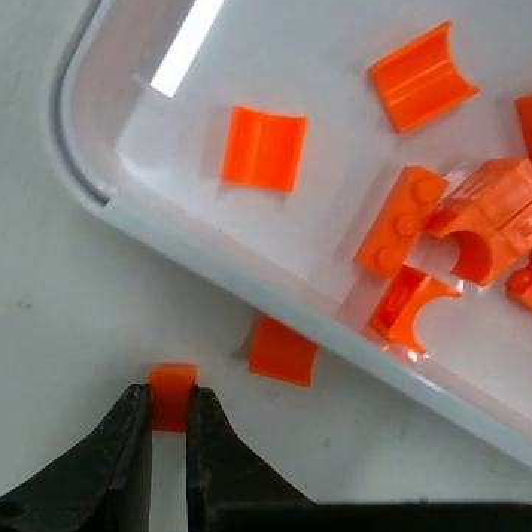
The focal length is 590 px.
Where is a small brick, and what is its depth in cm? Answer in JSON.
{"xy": [173, 377], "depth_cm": 14.6}
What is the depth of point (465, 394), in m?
0.140
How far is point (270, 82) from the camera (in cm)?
12.7
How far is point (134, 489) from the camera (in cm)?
9.5
